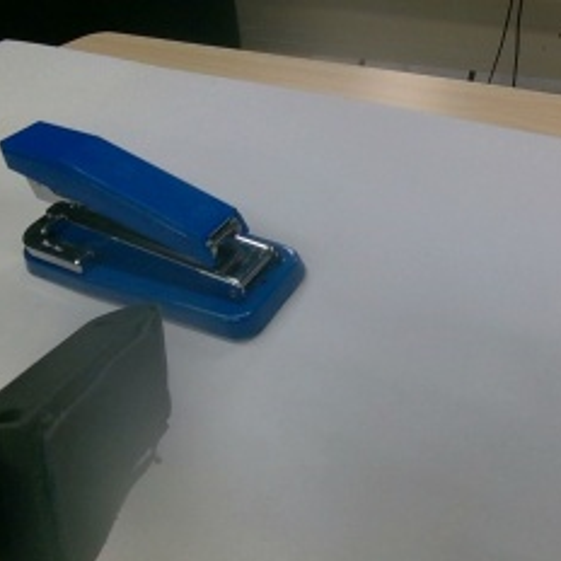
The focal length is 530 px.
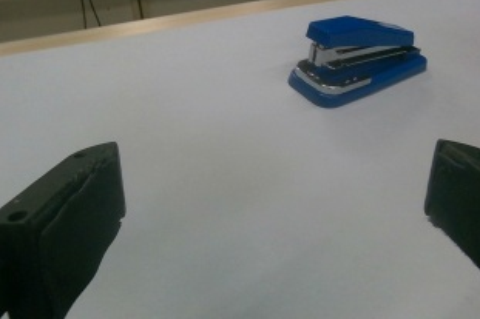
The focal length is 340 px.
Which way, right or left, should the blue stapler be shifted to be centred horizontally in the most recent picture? left
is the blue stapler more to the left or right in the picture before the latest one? left
